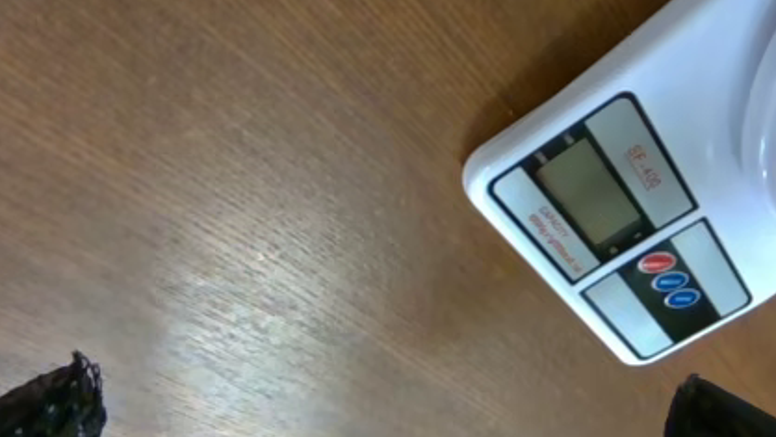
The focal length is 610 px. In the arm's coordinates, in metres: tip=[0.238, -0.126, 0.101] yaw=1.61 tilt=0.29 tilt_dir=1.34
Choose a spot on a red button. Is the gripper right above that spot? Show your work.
Red button: pixel (656, 263)
Going straight down, the gripper lands at: (292, 120)
Gap right in the picture ≈ 0.137 m
Gap up in the picture ≈ -0.067 m
Picture right, in the arm's axes = (cos(yaw), sin(yaw)) = (cos(1.61), sin(1.61)) = (-0.039, 0.999)
Picture up, in the arm's axes = (-sin(yaw), cos(yaw)) = (-0.999, -0.039)
Move = gap right * picture right + gap up * picture up = 0.137 * (-0.039, 0.999) + (-0.067) * (-0.999, -0.039) = (0.062, 0.139) m
New position = tip + move = (0.238, -0.126) + (0.062, 0.139) = (0.300, 0.013) m
Length of the move = sqrt(0.062^2 + 0.139^2) = 0.152 m
Lined up (within 0.02 m)? 0.152 >= 0.02, so no
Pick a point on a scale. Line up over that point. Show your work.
Scale: pixel (650, 185)
Going straight down, the gripper lands at: (292, 120)
Gap right in the picture ≈ 0.123 m
Gap up in the picture ≈ -0.029 m
Picture right, in the arm's axes = (cos(yaw), sin(yaw)) = (cos(1.61), sin(1.61)) = (-0.039, 0.999)
Picture up, in the arm's axes = (-sin(yaw), cos(yaw)) = (-0.999, -0.039)
Move = gap right * picture right + gap up * picture up = 0.123 * (-0.039, 0.999) + (-0.029) * (-0.999, -0.039) = (0.024, 0.124) m
New position = tip + move = (0.238, -0.126) + (0.024, 0.124) = (0.262, -0.002) m
Length of the move = sqrt(0.024^2 + 0.124^2) = 0.126 m
Lined up already (within 0.02 m)? 0.126 >= 0.02, so no
